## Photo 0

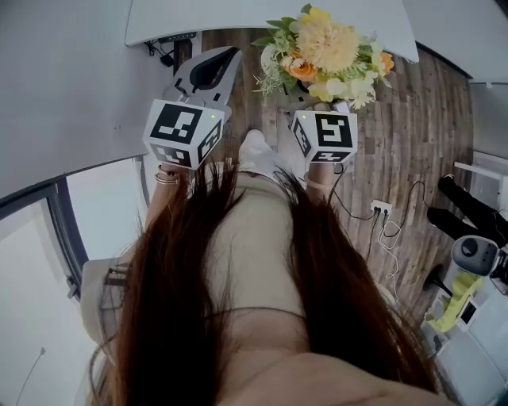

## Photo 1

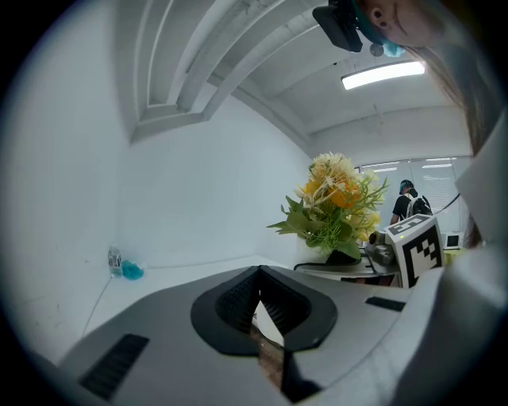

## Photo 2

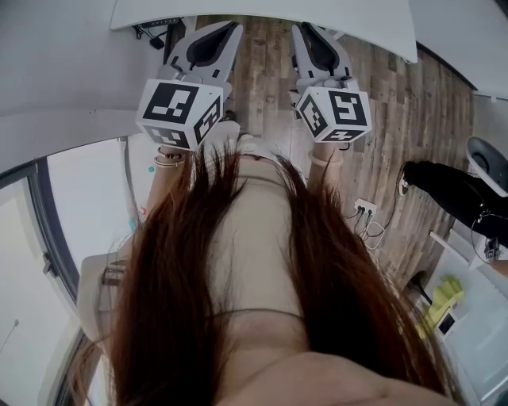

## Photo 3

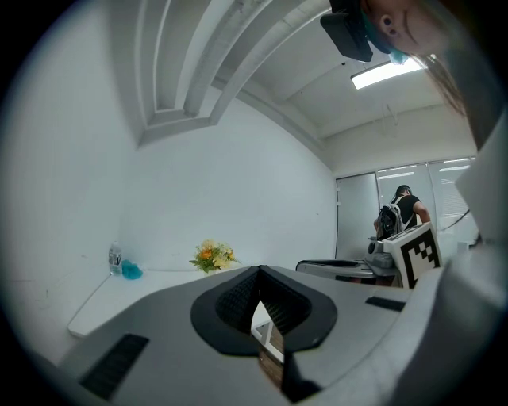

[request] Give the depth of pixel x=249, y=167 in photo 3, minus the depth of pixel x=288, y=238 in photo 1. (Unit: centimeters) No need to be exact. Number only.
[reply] -52
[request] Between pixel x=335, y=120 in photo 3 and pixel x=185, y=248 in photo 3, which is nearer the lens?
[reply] pixel x=185, y=248 in photo 3
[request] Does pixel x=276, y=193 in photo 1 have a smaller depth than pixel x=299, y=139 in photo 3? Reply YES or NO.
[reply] YES
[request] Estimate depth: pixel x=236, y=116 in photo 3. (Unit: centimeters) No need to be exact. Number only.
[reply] 109
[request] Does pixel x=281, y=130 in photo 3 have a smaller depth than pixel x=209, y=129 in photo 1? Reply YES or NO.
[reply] NO
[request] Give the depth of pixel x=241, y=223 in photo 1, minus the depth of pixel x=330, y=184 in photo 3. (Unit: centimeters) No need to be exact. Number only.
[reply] -108
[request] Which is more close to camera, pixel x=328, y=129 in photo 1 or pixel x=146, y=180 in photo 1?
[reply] pixel x=146, y=180 in photo 1
